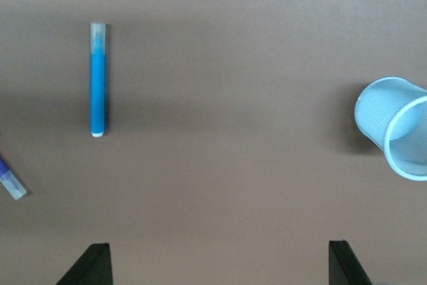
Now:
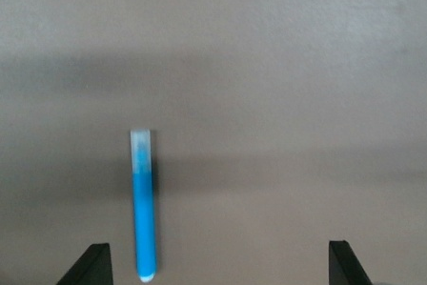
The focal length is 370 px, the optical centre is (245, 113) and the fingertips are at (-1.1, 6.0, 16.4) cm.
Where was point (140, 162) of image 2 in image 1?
[97, 45]
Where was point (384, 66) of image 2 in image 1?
out of view
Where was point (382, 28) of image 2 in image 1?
out of view
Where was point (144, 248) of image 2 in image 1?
[96, 112]
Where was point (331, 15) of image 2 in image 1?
out of view
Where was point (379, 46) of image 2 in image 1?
out of view
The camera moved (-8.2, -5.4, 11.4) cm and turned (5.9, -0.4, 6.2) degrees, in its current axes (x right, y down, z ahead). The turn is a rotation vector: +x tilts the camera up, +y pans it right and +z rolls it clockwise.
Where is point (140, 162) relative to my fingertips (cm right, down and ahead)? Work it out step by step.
In image 1: (97, 45)
Lens distortion: small
With the camera's turn undone = (97, 45) rotated by (-5.9, 0.4, -6.2) degrees = (97, 100)
Shift in y = 100 - 162 = -62 px
Pixels from centre = 100 - 113 = -13 px
Depth = (focal length * move down - pixels from centre * move ahead) / shift = (370 * (-5.4) - (-13) * 11.4) / (-62) = (-1998 - (-148.2)) / (-62) = -1849.8 / (-62) = 29.8 cm
Right of the camera = (x - centre x) * depth / focal length = (140 - 245) * 29.8 / 370 = -8.5 cm
Down from the camera = (y - centre y) * depth / focal length = (162 - 113) * 29.8 / 370 = 3.9 cm
From the fingertips = (right, down, depth) - fingertips = (-8.5, 3.9, 29.8) - (-1.1, 6.0, 16.4) = (-7.4, -2.1, 13.4) cm
Between the fingers? no
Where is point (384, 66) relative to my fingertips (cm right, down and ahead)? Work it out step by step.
In image 1: out of view, so can't triangulate
Depth by eye ~ 30.4 cm
Right of the camera = (x - centre x) * depth / focal length = (384 - 245) * 30.4 / 370 = 11.4 cm
Down from the camera = (y - centre y) * depth / focal length = (66 - 113) * 30.4 / 370 = -3.9 cm
From the fingertips = (right, down, depth) - fingertips = (11.4, -3.9, 30.4) - (-1.1, 6.0, 16.4) = (12.5, -9.9, 14.0) cm
Between the fingers? no
